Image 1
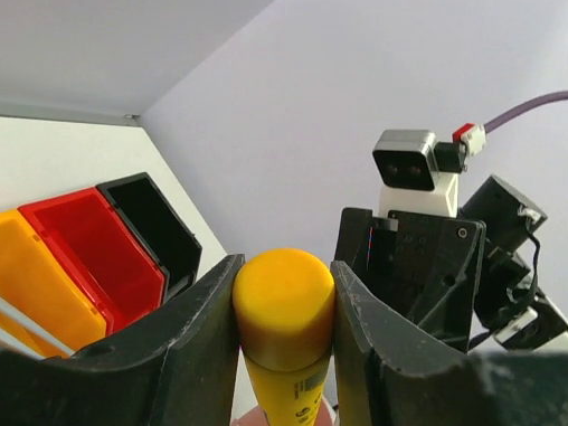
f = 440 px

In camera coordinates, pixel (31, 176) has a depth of 0.58 meters.
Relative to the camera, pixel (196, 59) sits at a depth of 0.87 meters.
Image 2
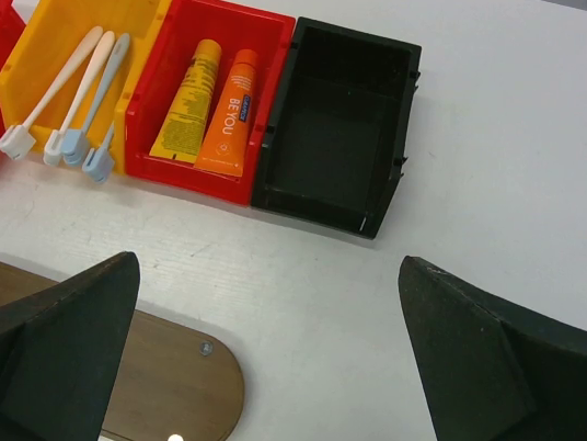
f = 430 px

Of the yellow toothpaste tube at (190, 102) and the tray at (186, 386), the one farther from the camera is the yellow toothpaste tube.
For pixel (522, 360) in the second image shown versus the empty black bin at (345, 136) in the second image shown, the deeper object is the empty black bin at (345, 136) in the second image shown.
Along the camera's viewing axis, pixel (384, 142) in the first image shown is 0.31 meters out.
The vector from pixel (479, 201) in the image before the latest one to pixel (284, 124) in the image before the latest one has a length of 0.57 meters.
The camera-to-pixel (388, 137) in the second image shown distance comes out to 0.41 meters.
